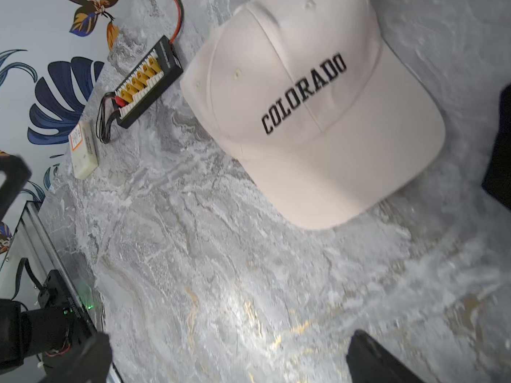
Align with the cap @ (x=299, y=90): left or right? Right.
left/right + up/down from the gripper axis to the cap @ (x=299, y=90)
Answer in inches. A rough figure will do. 2in to the right, 3in up.
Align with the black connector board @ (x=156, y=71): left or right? Left.
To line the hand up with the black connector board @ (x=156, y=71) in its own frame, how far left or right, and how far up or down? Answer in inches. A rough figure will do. 5in to the left, 4in up.
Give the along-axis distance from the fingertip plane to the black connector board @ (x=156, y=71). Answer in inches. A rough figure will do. 14in.
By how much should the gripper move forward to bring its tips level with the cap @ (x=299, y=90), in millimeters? 163mm.
